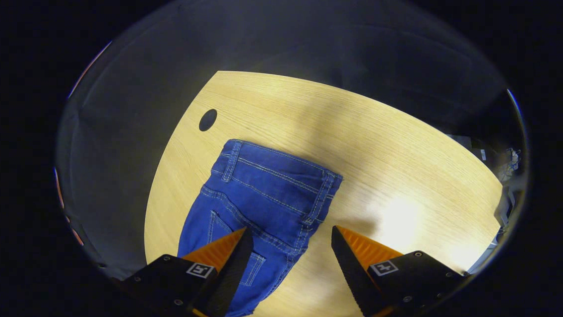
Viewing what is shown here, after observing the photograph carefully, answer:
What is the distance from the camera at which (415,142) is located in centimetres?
13.4

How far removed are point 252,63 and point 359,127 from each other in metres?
0.36

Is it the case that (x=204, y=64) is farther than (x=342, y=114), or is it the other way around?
(x=204, y=64)

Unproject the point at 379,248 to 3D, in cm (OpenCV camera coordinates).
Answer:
(7.0, 7.3, 8.0)

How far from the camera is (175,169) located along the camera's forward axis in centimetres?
30.2

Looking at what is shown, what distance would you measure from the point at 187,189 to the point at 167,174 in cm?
11.4

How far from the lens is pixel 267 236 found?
151 mm

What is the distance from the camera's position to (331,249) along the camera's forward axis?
0.14 meters

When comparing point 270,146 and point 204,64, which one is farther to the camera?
point 204,64

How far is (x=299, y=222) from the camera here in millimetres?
148

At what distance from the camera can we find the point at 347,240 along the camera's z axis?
0.10 meters

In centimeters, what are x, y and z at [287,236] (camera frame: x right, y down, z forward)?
(0.6, 9.1, 14.6)

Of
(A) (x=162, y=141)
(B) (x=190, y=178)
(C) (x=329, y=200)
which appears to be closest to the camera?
(C) (x=329, y=200)

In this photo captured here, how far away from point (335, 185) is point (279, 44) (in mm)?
401

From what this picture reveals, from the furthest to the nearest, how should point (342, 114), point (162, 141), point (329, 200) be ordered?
point (162, 141), point (342, 114), point (329, 200)

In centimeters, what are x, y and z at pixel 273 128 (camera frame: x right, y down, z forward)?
(-1.2, -4.7, 21.8)

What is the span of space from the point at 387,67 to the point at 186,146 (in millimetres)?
563

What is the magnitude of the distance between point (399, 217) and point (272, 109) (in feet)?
0.76

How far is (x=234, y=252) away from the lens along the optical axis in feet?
0.30

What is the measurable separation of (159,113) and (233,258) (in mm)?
393

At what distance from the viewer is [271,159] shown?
18.2cm

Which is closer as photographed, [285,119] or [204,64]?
[285,119]

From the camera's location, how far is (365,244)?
0.295 ft
